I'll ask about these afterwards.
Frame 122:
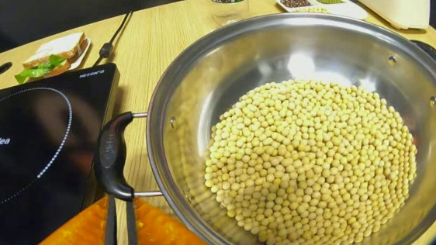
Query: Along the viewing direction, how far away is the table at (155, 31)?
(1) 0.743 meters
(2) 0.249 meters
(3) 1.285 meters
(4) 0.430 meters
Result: 4
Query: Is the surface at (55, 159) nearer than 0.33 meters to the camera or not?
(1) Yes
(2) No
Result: 1
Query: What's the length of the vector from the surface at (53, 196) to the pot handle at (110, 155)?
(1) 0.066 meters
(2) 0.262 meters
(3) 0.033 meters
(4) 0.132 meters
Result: 1
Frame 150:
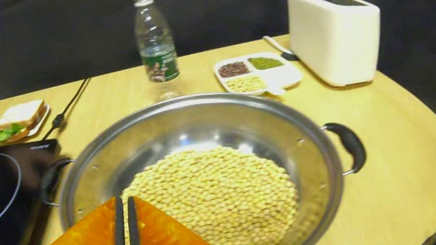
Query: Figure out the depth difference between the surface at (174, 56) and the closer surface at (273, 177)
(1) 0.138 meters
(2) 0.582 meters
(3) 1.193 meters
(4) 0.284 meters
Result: 1
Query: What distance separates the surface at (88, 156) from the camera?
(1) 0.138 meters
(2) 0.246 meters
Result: 2
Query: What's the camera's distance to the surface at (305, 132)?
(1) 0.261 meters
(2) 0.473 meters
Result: 1
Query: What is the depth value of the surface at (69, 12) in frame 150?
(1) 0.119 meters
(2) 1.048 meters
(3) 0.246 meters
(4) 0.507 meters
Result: 4
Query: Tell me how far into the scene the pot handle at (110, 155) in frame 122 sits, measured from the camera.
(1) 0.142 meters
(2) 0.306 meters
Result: 1
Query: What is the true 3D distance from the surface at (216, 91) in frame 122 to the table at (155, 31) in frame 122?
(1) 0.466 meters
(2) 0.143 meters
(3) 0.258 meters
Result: 3
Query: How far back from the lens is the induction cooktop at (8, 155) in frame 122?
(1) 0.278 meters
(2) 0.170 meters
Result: 2
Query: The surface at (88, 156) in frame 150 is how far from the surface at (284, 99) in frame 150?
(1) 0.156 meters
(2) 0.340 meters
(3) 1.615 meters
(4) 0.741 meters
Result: 2
